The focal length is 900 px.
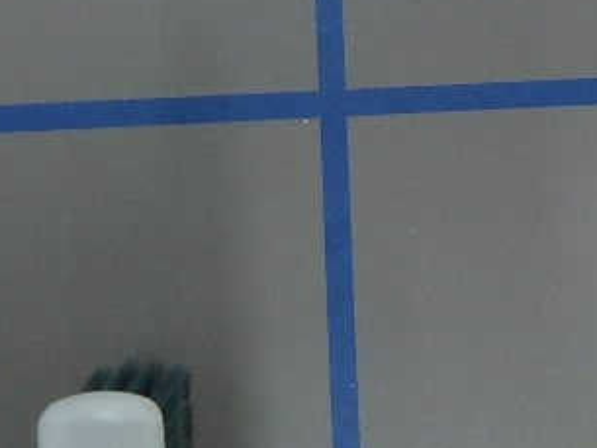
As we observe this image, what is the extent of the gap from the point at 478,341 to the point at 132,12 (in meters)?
0.175

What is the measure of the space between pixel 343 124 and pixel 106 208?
0.299 ft

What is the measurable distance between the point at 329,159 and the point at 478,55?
67 millimetres

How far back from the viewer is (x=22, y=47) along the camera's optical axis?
1.112 ft

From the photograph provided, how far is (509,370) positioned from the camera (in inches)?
12.93

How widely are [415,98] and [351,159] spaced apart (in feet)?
0.107

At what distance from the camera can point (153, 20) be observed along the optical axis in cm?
33.5

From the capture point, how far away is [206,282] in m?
0.336

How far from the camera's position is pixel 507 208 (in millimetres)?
327

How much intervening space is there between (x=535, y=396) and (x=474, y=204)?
7.3 cm

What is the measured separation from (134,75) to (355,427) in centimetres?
15.1

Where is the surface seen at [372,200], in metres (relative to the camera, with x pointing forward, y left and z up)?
(0.331, -0.027, 0.009)

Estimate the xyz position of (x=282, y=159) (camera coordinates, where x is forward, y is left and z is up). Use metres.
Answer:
(0.333, 0.006, 0.024)

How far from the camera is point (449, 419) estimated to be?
1.084 ft

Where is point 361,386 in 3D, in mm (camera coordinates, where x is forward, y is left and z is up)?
(333, -23, -59)

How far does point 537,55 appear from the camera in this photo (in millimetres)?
325

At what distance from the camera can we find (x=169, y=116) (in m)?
0.336

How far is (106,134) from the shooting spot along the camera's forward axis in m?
0.338
